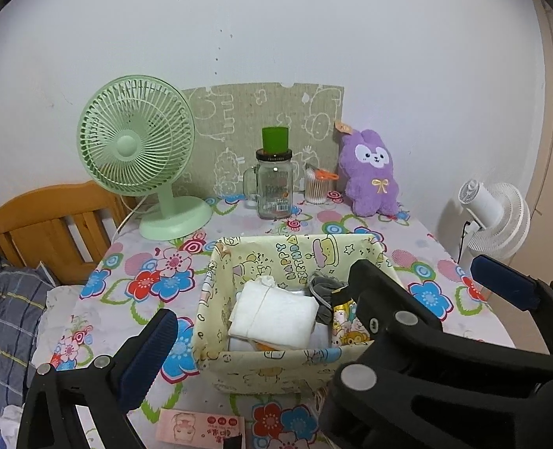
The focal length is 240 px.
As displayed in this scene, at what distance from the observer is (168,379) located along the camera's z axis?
214mm

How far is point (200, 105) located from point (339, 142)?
0.356 m

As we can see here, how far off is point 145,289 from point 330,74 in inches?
23.38

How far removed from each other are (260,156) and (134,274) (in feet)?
1.042

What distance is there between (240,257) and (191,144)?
0.213 meters

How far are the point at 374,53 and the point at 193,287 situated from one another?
2.165 ft

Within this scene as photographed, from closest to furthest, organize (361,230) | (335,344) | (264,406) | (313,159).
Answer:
(264,406), (335,344), (361,230), (313,159)

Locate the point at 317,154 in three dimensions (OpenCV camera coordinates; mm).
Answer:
(104, -180, 599)

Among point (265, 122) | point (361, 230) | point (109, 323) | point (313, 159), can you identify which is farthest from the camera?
point (313, 159)

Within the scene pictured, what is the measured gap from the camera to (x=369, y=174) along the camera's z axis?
0.504 metres

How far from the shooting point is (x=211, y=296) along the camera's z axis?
21.5 cm

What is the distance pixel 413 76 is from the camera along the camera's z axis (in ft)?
1.609

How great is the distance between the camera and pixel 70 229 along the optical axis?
1.911 feet

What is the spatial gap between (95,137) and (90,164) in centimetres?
5.8

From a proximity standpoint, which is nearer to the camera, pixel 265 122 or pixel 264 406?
pixel 264 406

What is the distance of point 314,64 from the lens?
18.72 inches

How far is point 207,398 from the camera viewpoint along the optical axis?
20.0cm

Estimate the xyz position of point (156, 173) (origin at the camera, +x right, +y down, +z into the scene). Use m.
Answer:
(-0.198, -0.087, 0.359)

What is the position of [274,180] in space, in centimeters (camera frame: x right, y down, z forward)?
(-0.3, -8.6, 46.5)

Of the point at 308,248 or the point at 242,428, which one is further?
the point at 308,248

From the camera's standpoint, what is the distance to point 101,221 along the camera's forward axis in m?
0.591

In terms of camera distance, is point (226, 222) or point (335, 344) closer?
point (335, 344)

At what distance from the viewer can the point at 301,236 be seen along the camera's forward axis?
0.283 metres
